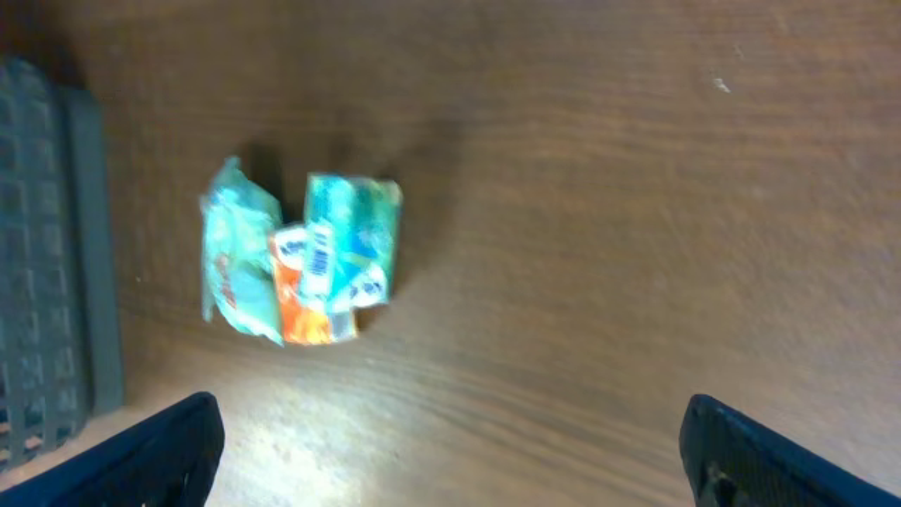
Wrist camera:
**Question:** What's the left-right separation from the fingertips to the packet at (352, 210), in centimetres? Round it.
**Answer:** The left/right displacement of the packet at (352, 210) relative to the tool tip is 5 centimetres to the left.

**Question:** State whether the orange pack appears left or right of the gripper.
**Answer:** For alignment with the orange pack, the direction of travel is left.

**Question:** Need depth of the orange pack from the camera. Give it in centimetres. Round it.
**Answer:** The orange pack lies at roughly 29 centimetres from the camera.

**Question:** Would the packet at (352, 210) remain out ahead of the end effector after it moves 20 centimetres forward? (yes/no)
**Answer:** no

